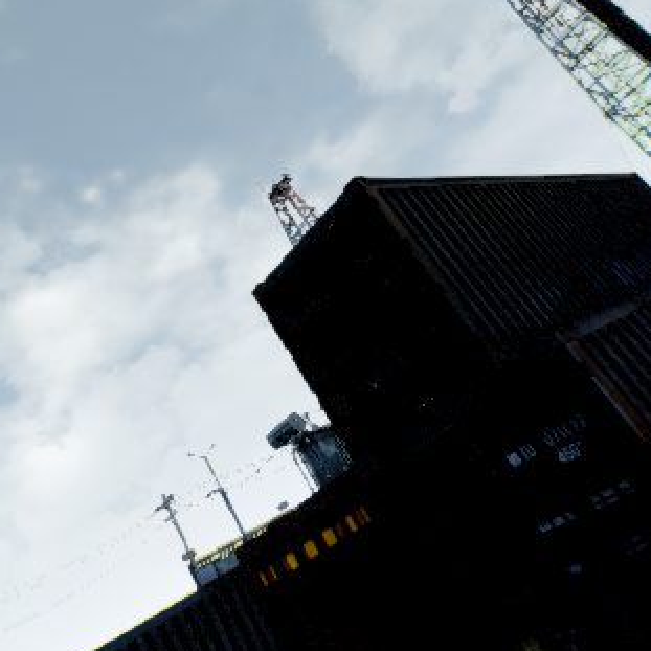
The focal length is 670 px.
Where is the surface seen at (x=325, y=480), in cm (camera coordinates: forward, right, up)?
(2937, -24, -613)

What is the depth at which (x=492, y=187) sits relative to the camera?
38.1 feet

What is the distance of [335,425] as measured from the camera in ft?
31.8

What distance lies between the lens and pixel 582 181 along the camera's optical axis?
49.2 feet

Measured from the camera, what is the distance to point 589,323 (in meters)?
6.60

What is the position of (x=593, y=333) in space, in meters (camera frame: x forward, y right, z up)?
(6.54, 2.37, 0.00)

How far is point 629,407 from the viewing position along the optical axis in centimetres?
592

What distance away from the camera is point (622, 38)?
45.5 m

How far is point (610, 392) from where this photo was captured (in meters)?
5.87

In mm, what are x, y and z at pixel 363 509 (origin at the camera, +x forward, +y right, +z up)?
(7649, 333, -1880)

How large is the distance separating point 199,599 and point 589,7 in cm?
4763

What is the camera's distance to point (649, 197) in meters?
17.5

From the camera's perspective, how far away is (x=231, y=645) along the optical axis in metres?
12.8
